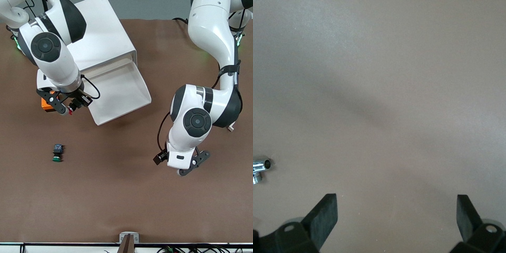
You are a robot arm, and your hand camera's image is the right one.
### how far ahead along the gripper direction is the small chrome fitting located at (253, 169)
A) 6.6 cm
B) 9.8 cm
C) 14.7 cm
C

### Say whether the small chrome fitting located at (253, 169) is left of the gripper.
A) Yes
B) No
A

